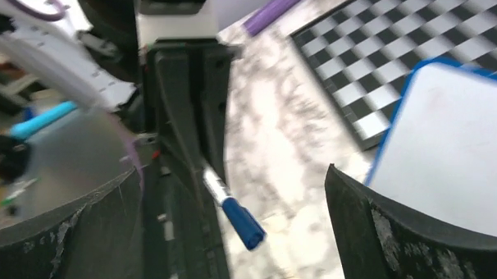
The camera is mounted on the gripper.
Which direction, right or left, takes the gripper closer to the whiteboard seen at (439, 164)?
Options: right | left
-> right
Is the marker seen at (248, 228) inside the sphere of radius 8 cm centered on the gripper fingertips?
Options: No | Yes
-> Yes
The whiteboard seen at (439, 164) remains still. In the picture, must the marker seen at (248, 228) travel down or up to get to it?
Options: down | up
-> up
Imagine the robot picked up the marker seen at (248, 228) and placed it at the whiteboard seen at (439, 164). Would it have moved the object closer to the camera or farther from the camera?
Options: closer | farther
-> farther
